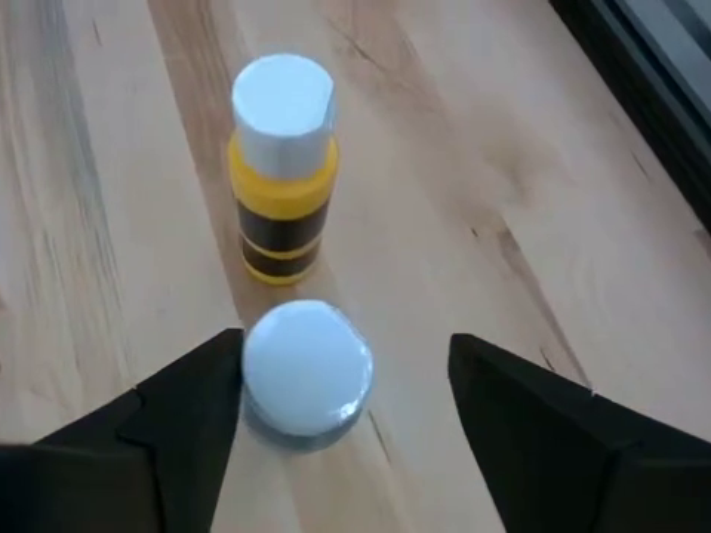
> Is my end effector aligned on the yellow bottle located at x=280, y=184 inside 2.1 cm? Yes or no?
no
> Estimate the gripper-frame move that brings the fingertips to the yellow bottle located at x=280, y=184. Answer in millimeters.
left by 17 mm; up by 30 mm; forward by 42 mm
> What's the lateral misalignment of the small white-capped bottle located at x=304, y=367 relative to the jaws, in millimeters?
left by 11 mm
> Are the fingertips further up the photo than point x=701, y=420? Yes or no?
yes
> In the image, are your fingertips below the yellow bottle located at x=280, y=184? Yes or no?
yes
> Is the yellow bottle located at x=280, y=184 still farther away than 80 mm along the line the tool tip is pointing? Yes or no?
no
